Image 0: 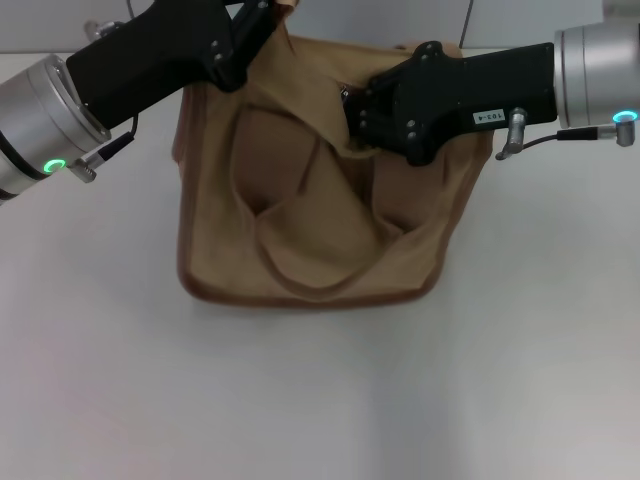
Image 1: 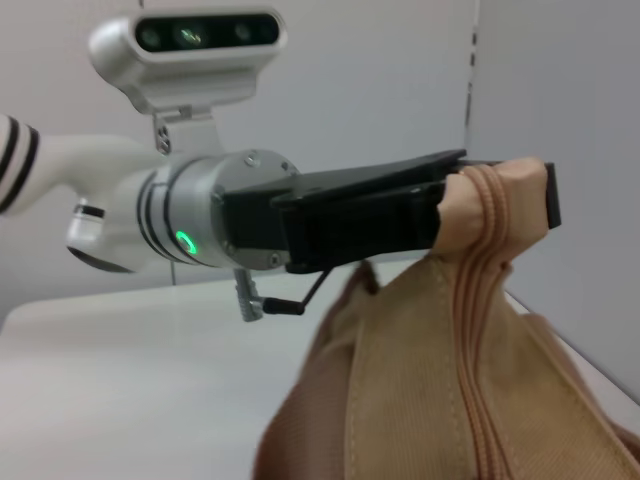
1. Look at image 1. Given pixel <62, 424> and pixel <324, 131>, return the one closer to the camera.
Pixel <62, 424>.
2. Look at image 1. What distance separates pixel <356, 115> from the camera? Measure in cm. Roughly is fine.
Its depth is about 77 cm.
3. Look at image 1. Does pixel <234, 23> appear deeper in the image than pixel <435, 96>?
nope
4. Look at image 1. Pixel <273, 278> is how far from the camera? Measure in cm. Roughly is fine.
About 81 cm from the camera.
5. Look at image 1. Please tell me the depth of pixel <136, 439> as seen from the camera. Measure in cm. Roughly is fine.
52 cm.
